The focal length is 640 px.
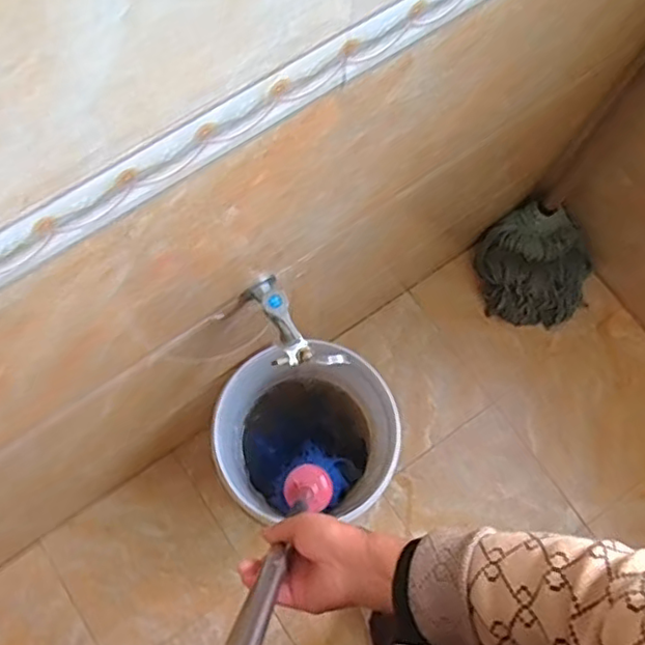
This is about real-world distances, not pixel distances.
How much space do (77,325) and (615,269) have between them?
1.109m

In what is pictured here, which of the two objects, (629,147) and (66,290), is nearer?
(66,290)

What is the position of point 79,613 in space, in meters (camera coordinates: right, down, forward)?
(-0.447, 0.534, 1.172)

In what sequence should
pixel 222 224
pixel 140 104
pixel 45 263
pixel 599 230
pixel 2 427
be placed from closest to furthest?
pixel 140 104, pixel 45 263, pixel 222 224, pixel 2 427, pixel 599 230

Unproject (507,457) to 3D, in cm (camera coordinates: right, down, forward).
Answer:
(37.7, 27.6, 130.0)

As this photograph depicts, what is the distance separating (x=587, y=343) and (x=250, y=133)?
1.085 metres

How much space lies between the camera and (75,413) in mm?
746

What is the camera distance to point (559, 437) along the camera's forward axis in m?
1.304

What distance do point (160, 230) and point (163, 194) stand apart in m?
0.044

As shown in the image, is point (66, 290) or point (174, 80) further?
point (66, 290)

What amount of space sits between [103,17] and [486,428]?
3.789 ft

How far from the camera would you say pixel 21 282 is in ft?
1.491

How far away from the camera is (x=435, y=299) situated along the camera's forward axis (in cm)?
136.7

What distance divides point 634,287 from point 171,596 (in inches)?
42.78

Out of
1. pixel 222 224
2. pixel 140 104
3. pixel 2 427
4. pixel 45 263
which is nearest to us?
pixel 140 104

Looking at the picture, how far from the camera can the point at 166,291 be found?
23.85 inches

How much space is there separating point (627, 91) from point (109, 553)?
1.219m

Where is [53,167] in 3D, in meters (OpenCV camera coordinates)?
(-0.156, -0.090, 0.369)

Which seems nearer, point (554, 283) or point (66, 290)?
point (66, 290)

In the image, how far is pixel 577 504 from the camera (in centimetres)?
128.3

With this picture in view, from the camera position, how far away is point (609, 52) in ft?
3.174

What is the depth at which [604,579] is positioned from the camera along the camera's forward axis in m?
0.378

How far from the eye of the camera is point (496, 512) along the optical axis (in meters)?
1.268
